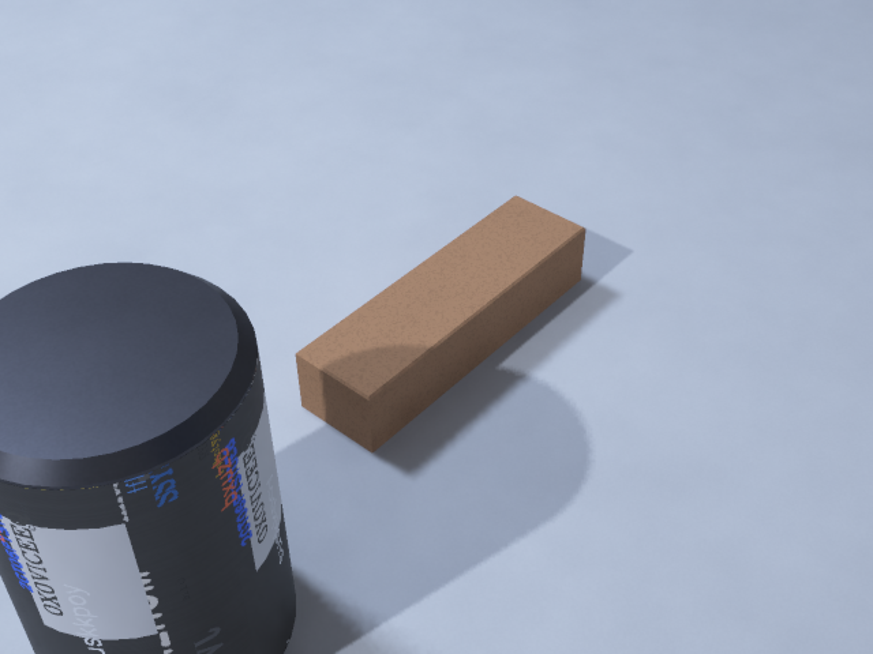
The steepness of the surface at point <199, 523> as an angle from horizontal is 90°.
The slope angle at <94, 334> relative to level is 0°.
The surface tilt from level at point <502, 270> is 0°.
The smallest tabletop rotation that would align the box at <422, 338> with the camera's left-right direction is 49°.
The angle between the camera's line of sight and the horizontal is 42°.
